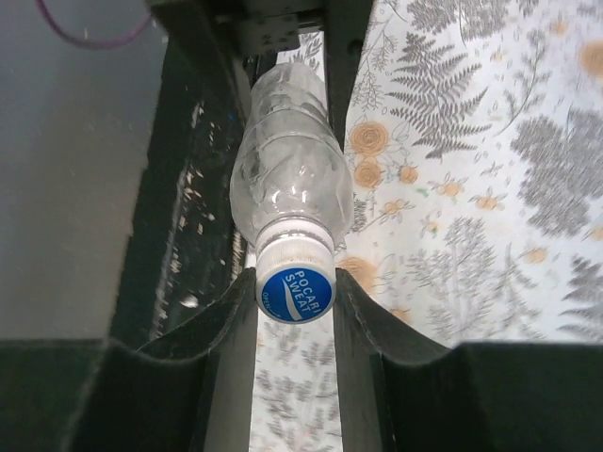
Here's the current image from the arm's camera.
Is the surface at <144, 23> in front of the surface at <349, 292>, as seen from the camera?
no
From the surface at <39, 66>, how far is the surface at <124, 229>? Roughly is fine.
31 cm
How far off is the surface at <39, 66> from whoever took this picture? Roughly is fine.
52 cm
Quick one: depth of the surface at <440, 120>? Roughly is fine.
38 cm
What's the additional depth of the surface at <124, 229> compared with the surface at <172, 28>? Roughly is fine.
26 cm
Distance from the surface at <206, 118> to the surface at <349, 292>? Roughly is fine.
37 cm
